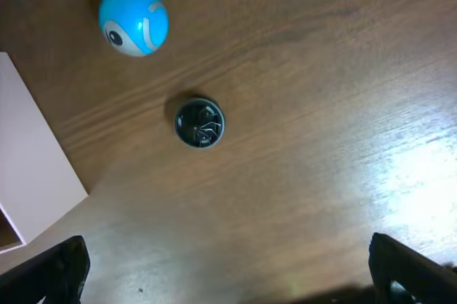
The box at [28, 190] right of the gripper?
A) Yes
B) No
B
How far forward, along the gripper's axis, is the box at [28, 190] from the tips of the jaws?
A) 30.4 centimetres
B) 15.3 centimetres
B
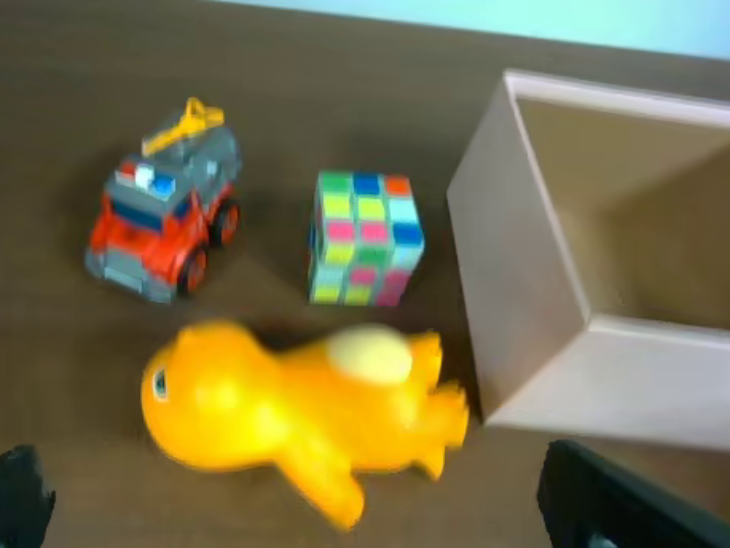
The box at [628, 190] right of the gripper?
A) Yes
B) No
A
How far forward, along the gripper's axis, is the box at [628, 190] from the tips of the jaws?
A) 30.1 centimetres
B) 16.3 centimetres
A
